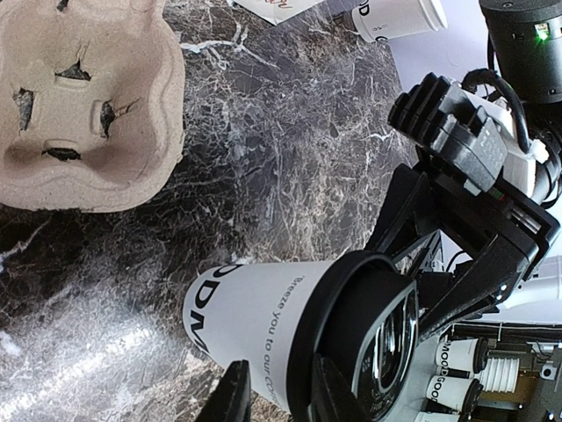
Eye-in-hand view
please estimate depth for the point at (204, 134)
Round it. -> approx. 8 inches
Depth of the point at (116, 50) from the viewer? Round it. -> approx. 5 inches
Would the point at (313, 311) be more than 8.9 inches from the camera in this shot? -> no
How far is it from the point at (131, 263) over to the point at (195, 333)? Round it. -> approx. 2 inches
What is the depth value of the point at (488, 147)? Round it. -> approx. 3 inches
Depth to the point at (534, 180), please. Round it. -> approx. 4 inches
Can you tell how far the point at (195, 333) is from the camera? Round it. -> approx. 6 inches
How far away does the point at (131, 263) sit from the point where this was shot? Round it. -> approx. 6 inches
